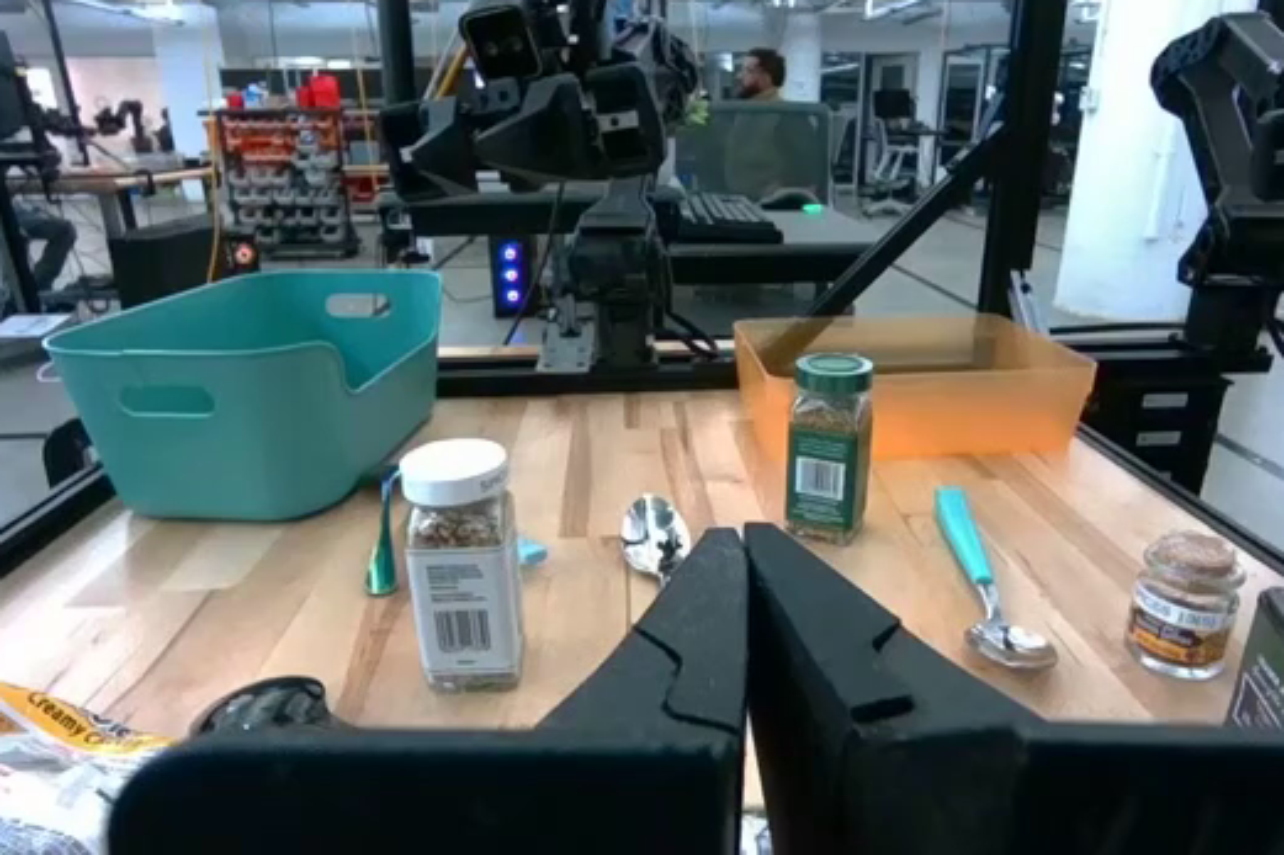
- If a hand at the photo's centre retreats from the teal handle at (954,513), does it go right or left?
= left
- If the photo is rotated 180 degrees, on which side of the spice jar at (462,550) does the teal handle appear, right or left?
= left
